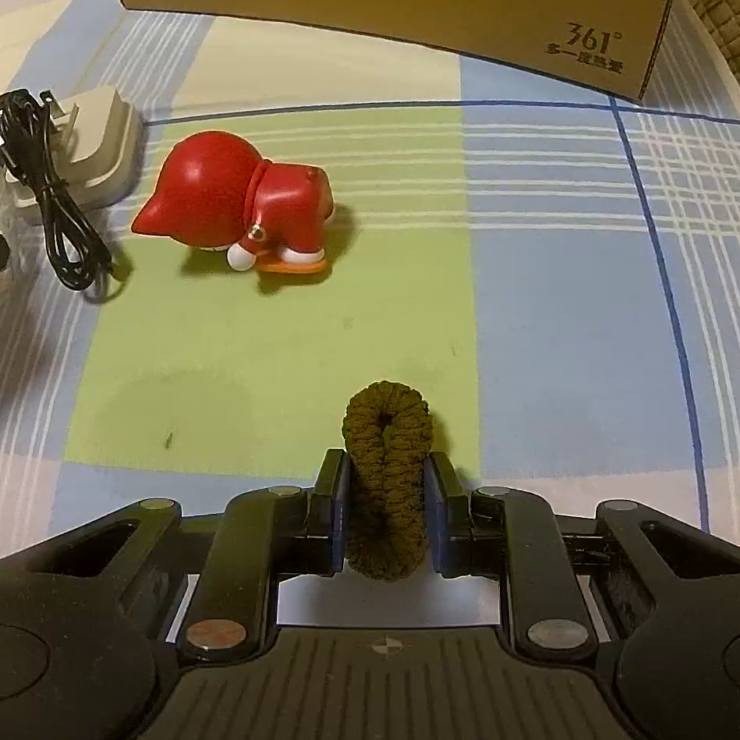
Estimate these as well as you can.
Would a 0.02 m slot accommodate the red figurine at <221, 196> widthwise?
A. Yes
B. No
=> B. No
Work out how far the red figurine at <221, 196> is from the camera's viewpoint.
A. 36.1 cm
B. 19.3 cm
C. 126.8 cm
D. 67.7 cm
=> B. 19.3 cm
